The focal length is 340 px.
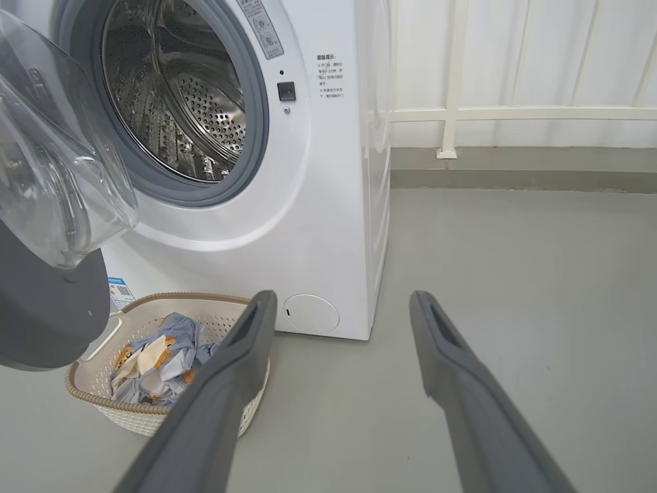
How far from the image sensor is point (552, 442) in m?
0.456

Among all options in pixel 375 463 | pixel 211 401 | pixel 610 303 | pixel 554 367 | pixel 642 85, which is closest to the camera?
pixel 211 401

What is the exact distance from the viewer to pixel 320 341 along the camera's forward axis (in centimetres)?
65.4

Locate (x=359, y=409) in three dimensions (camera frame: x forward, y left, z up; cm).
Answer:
(53.0, -4.8, -25.6)

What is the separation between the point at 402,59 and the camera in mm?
1076

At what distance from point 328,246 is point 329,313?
14.7 centimetres

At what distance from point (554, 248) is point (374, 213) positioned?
548mm

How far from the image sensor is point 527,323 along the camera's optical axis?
2.082ft

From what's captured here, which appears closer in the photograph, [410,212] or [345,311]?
[345,311]

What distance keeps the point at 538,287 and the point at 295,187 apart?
568 mm

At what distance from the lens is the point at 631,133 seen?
108.3 centimetres

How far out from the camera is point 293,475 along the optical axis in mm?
461

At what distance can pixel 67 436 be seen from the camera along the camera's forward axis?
0.546m

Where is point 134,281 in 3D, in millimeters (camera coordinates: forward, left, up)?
(683, 392, -71)

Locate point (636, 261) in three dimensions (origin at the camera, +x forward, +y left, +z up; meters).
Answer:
(0.739, -0.694, -0.033)

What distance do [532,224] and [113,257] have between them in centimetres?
101.0

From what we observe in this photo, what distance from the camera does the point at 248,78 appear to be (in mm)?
414

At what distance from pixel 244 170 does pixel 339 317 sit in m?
0.293

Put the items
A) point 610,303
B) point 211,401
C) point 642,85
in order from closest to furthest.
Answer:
point 211,401 → point 610,303 → point 642,85

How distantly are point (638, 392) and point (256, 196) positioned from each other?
2.153ft

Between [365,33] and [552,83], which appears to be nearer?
[365,33]

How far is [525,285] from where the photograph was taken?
2.369 feet

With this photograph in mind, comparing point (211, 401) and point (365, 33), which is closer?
point (211, 401)
